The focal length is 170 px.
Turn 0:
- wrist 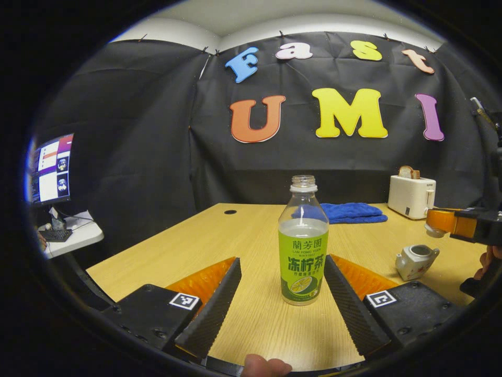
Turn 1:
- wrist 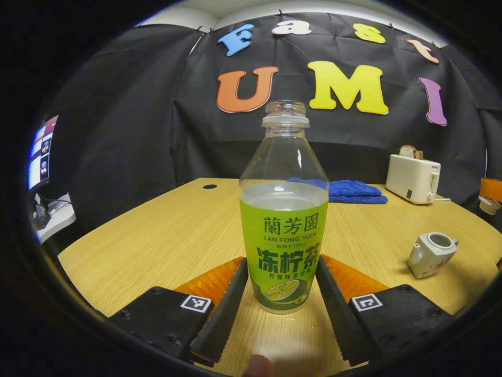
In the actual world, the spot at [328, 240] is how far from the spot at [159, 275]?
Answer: 264 mm
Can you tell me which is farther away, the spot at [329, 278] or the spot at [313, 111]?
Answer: the spot at [313, 111]
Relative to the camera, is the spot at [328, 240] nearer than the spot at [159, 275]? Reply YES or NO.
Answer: NO
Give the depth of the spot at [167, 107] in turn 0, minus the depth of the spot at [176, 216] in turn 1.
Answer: 418 mm
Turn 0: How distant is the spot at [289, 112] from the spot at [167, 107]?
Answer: 688 mm
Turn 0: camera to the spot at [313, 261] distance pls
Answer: 147 mm
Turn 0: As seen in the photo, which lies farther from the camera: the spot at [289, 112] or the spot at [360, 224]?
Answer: the spot at [289, 112]
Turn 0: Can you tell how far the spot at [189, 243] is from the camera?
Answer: 396 mm
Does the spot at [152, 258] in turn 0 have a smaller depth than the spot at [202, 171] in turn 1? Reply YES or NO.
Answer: YES
